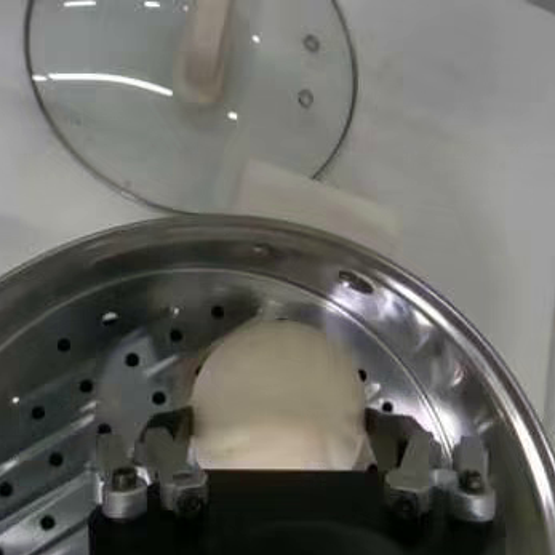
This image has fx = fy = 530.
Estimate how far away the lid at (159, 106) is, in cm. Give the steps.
Real size ≈ 26.1 cm
Endpoints: (42, 106), (352, 106)
Size in the image = 352 - 42 = 310 px
Depth = focal length * real size / size in the image = 530 * 26.1 / 310 = 44.6 cm
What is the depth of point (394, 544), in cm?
13.1
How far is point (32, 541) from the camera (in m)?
0.23
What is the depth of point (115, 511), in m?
0.14
